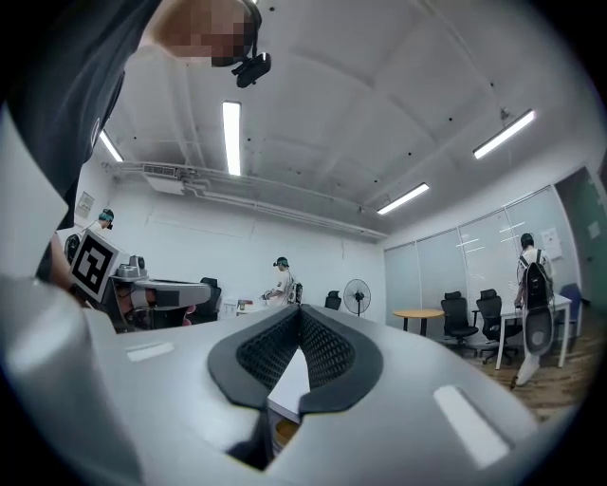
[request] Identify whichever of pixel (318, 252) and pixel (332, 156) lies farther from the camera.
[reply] pixel (318, 252)
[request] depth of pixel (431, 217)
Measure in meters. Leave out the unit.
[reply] 3.1
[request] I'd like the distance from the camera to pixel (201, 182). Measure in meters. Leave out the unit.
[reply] 2.7
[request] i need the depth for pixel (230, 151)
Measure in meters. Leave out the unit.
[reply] 1.8
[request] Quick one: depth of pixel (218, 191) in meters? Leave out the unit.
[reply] 3.3
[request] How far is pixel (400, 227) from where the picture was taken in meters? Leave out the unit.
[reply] 4.0
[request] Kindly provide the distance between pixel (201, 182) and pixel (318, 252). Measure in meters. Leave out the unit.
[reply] 3.4
